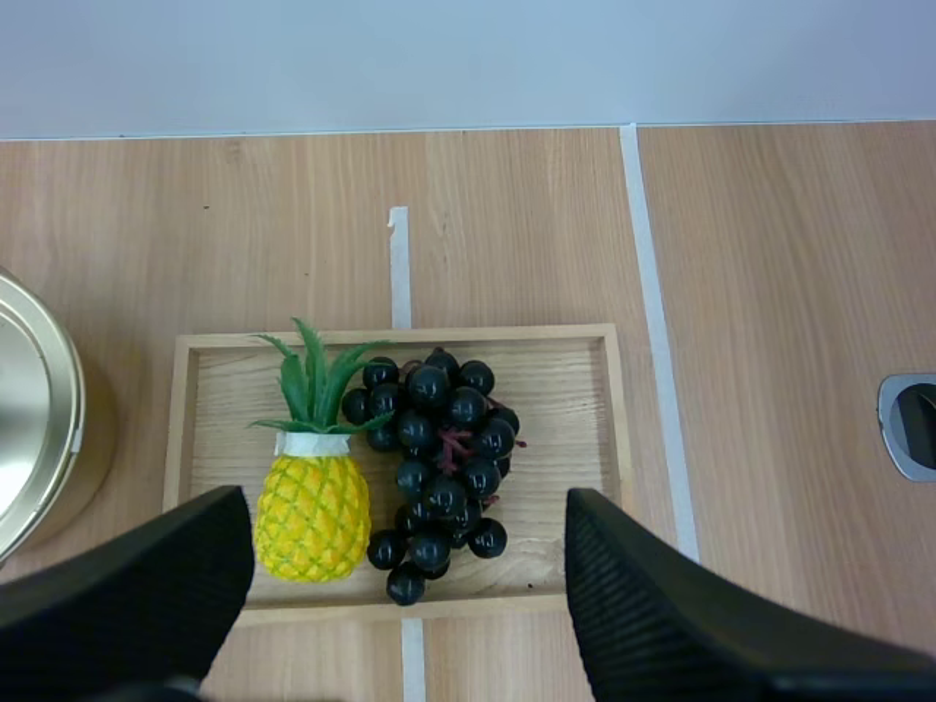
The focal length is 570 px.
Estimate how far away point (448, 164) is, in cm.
39.0
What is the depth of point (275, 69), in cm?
33.4
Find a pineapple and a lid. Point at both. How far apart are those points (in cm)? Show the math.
Pineapple: pixel (313, 512), depth ≈ 27.1 cm
Lid: pixel (40, 369), depth ≈ 27.9 cm
Difference across the image ≈ 15.5 cm
Depth difference = 27.9 − 27.1 = 0.8 cm
Distance = √(difference across the image² + depth difference²) = √(15.5² + 0.8²) = 15.5 cm
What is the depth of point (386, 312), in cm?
36.5
